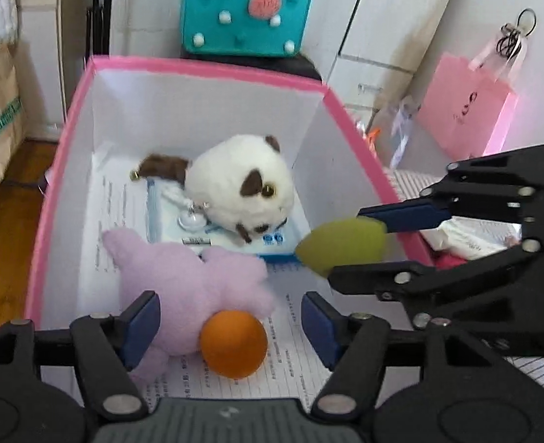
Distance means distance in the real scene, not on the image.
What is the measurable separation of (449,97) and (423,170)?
30.2cm

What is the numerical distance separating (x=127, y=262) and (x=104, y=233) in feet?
0.115

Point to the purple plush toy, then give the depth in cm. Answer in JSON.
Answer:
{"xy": [186, 284], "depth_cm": 20.8}

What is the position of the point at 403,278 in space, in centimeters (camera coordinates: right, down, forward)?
(5.8, 2.5, 15.3)

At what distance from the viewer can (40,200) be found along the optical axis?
37.98 inches

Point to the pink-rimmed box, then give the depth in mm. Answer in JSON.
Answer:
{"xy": [51, 186], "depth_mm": 148}

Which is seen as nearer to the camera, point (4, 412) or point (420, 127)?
point (4, 412)

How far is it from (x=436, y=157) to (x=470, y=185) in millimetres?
1042

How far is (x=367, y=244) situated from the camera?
18.2cm

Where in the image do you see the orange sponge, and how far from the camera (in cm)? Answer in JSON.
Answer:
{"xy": [234, 344], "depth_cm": 19.1}

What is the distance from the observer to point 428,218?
0.605ft

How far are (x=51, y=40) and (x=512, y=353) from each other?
3.881 ft

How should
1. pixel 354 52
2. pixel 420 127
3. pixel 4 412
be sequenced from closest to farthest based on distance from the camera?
1. pixel 4 412
2. pixel 354 52
3. pixel 420 127

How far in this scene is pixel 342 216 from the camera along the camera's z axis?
0.896 ft

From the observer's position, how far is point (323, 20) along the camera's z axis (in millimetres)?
937

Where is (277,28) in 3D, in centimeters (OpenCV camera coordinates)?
(2.3, -44.1, 75.7)

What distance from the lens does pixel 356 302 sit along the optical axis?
9.82 inches

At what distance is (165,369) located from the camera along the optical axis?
202 millimetres

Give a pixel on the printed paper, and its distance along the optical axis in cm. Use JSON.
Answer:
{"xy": [288, 377], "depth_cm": 22.9}

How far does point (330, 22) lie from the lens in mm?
946

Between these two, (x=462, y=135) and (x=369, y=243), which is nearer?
(x=369, y=243)
